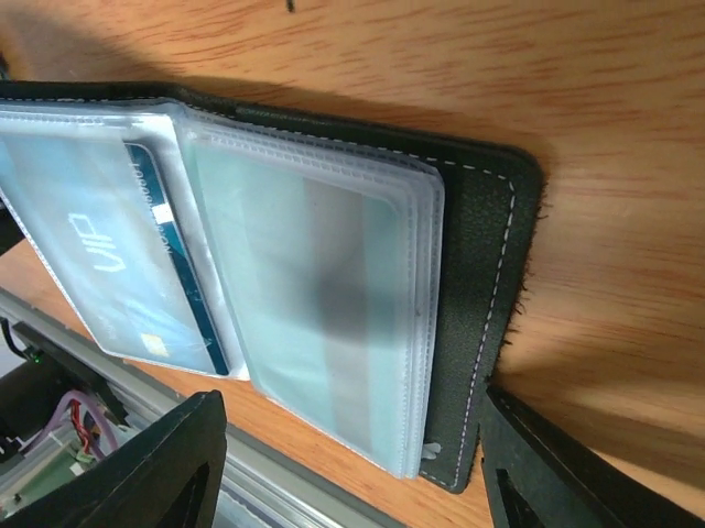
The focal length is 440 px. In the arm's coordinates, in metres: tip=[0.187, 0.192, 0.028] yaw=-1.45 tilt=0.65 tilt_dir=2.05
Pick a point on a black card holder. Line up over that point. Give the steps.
Black card holder: at (492, 182)
Where the gripper would land: (376, 384)
Offset right in the image ≈ 0.015 m
Offset up in the image ≈ 0.055 m
Image right, in the arm's axes = (cos(yaw), sin(yaw)) = (cos(-1.45), sin(-1.45)) = (0.121, -0.993)
Image up, in the arm's axes = (-sin(yaw), cos(yaw)) = (0.993, 0.121)
Move = offset right · image right + offset up · image up = 0.015 · (0.121, -0.993) + 0.055 · (0.993, 0.121) = (0.056, -0.008) m
Target = tip + move = (0.187, 0.192) + (0.056, -0.008) = (0.243, 0.184) m
Distance to move = √(0.056² + (-0.008)²) = 0.057 m
Lined up before moving (within 0.02 m)? 0.057 ≥ 0.02, so no
